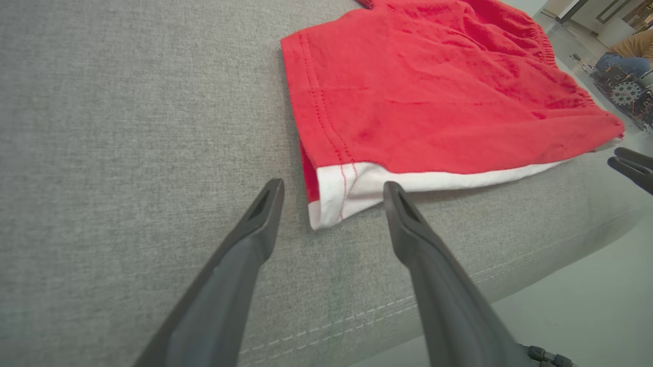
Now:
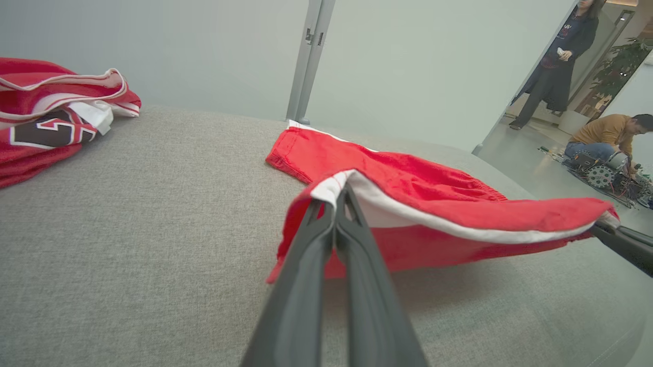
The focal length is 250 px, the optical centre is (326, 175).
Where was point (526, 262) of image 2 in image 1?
hidden
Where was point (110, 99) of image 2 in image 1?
out of view
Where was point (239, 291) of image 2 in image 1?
[277, 71]
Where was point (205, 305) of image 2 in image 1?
[238, 75]
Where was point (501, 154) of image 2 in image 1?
hidden
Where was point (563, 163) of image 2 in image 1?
[591, 75]
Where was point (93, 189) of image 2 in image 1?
out of view
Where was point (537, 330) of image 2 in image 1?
[572, 176]
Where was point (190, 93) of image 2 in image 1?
out of view
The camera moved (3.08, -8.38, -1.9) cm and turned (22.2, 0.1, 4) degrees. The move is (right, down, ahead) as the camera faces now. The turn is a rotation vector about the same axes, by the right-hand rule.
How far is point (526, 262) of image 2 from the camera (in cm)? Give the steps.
Match in image 1: hidden, so can't triangulate
Depth ≈ 31.2 cm
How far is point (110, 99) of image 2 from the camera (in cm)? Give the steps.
Match in image 1: out of view, so can't triangulate
Depth ≈ 26.8 cm
